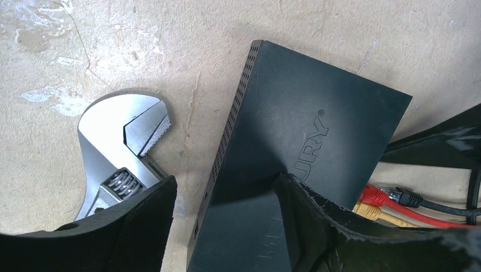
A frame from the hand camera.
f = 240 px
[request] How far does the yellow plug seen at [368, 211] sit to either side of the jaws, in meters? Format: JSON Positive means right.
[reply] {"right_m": 0.102}
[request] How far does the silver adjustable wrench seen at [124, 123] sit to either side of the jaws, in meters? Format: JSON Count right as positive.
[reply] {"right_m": -0.058}
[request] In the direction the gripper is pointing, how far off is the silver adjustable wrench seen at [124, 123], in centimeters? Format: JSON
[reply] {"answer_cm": 1.4}
